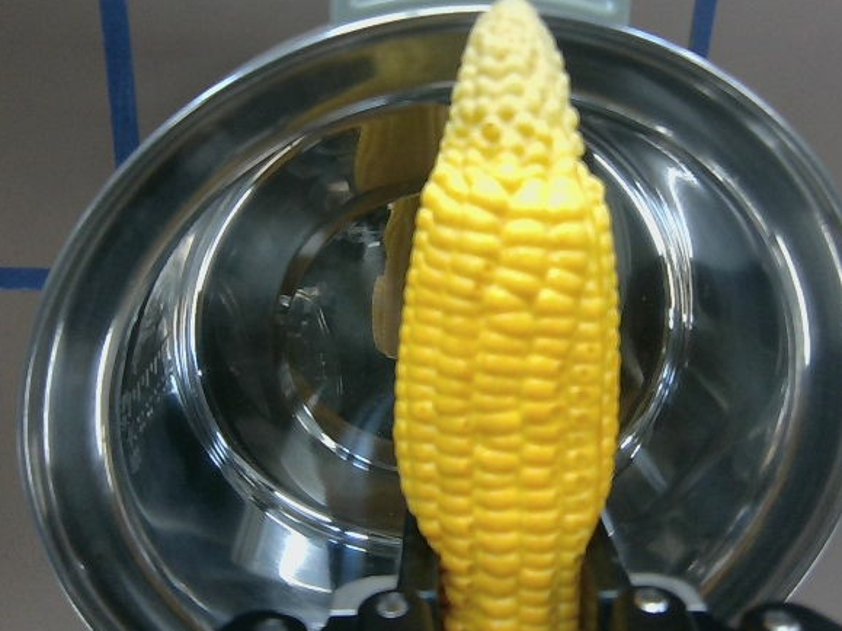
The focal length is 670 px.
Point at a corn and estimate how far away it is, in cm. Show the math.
Position in the image: (506, 412)
Edge pixels: (403, 322), (617, 328)
Size in the image = sqrt((617 - 403)^2 + (328 - 322)^2) = 214 px
Physical size ≈ 4.3 cm
Distance = focal length * physical size / size in the image = 670 * 4.3 / 214 = 13.5 cm
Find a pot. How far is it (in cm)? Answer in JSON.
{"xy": [205, 413], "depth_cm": 26.2}
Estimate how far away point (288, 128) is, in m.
0.159
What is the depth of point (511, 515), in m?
0.136
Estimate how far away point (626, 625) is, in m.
0.108
